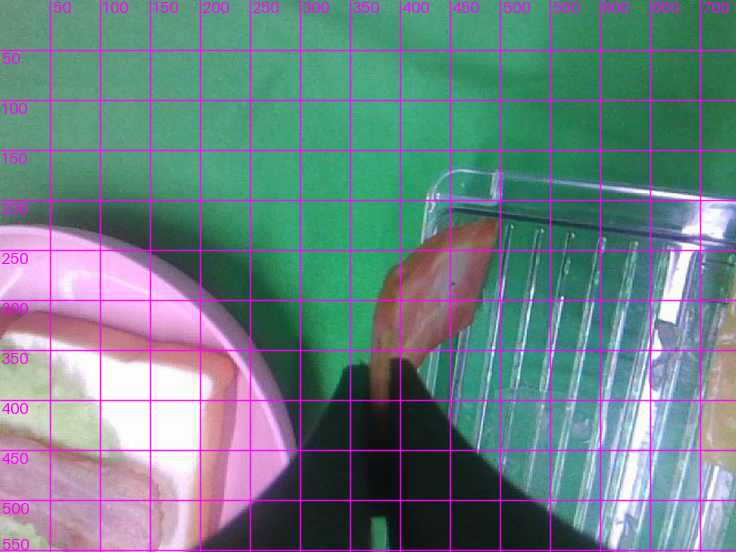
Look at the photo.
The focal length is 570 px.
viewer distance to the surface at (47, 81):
25cm.
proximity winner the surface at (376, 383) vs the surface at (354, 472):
The surface at (354, 472).
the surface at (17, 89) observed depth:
26cm.
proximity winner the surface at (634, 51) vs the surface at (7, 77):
The surface at (634, 51).
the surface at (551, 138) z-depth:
21cm.
